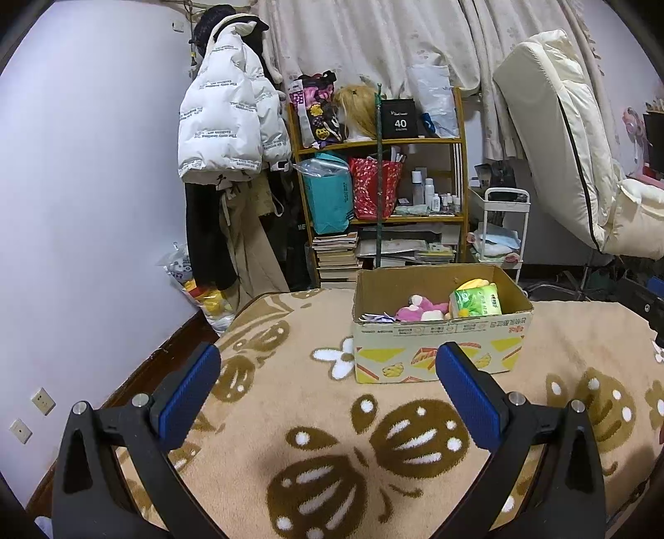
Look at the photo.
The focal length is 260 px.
Question: For this image, is the point at column 406, row 326 less than 21 centimeters away from the camera?
Answer: No

Question: What's the depth of the open cardboard box at column 408, row 345 in this frame, in centimeters?
Answer: 28.7 centimeters

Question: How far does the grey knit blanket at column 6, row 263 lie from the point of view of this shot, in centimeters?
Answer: There isn't a grey knit blanket in this view.

Question: Depth estimate for the pink plush toy at column 415, row 310, please. (Unit: centimeters)
Answer: 38.8 centimeters

Question: Where in the image do you see a wooden shelf, and how far from the camera (in centimeters)?
Answer: column 415, row 219, 99.4 centimeters

